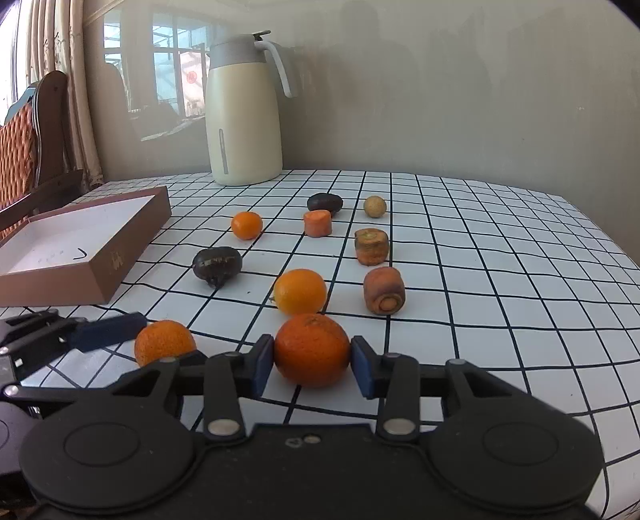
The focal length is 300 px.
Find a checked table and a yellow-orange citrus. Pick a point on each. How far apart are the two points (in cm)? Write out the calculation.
Checked table: pixel (500, 280), depth ≈ 23.3 cm
Yellow-orange citrus: pixel (300, 291), depth ≈ 19.7 cm
Gap in the image plane ≈ 17.8 cm
Depth gap = 23.3 − 19.7 = 3.6 cm
Total distance = √(gap in the image plane² + depth gap²) = √(17.8² + 3.6²) = 18.2 cm
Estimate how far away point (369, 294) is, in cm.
20.1
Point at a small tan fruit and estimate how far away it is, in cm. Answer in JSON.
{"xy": [375, 206], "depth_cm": 34.0}
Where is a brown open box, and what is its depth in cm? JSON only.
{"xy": [116, 260], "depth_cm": 25.2}
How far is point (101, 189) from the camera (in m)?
0.632
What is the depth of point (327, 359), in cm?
12.7
